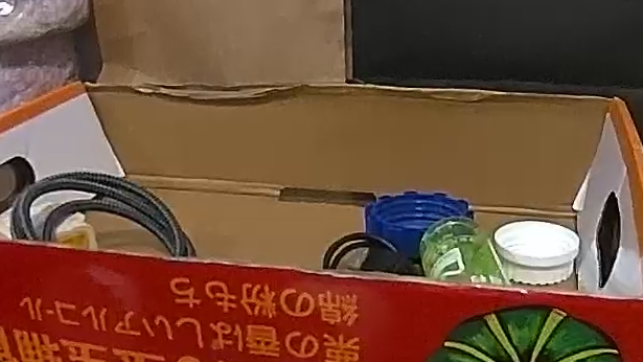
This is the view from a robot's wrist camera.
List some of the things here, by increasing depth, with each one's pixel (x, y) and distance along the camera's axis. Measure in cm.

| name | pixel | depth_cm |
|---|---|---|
| green glass jar | [453, 249] | 31.9 |
| coiled black cable | [381, 255] | 35.8 |
| coiled black cable | [118, 197] | 38.5 |

